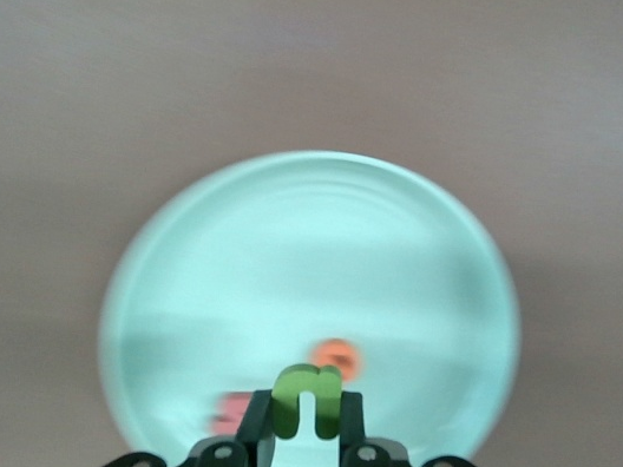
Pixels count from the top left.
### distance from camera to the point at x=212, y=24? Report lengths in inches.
Depth: 8.6in.

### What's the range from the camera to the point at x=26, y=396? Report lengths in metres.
It's about 0.245m away.

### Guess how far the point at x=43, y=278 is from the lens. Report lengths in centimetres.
About 23.5cm from the camera.

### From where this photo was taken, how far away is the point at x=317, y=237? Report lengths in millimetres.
Close to 230mm.

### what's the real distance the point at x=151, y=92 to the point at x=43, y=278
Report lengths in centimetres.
Around 10.8cm.

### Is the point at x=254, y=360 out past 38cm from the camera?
No

